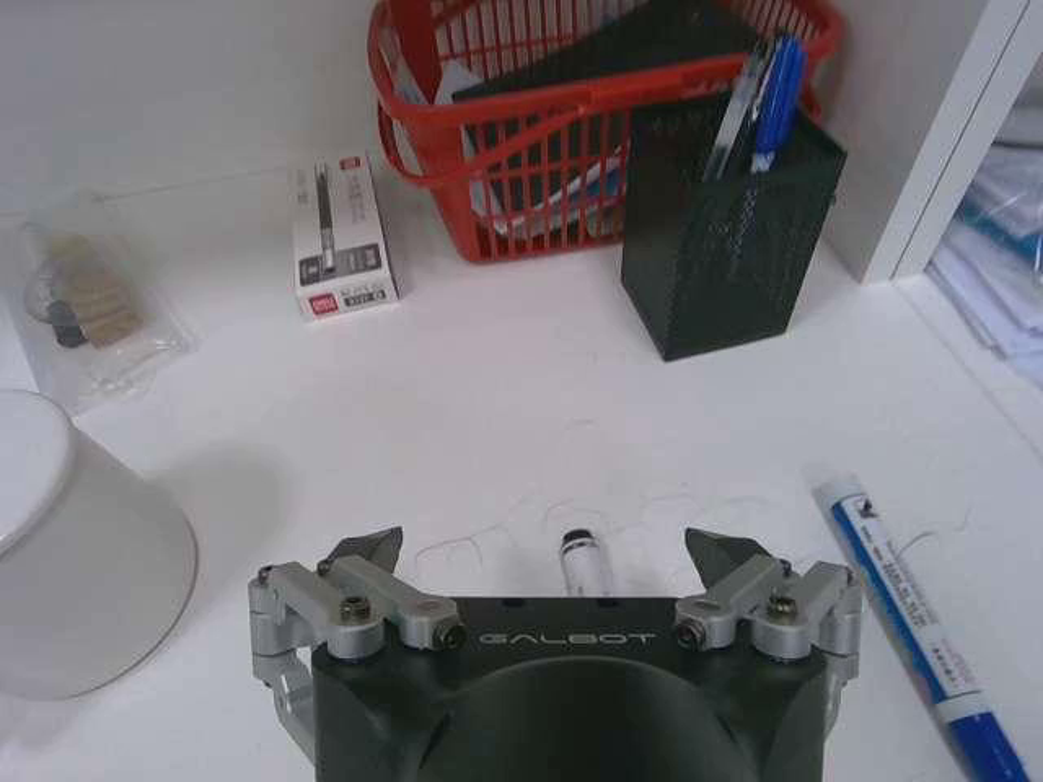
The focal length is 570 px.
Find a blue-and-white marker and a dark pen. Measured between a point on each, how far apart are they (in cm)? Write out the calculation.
Blue-and-white marker: at (913, 626), depth: about 20.4 cm
Dark pen: at (580, 564), depth: about 24.2 cm
Difference in the image plane: about 11.8 cm
Depth difference = 24.2 - 20.4 = 3.8 cm
Straight-line distance = sqrt(difference in the image plane^2 + depth difference^2) = sqrt(11.8^2 + 3.8^2) = 12.4 cm
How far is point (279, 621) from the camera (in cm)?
13.4
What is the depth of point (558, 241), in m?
0.353
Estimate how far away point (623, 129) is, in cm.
29.3
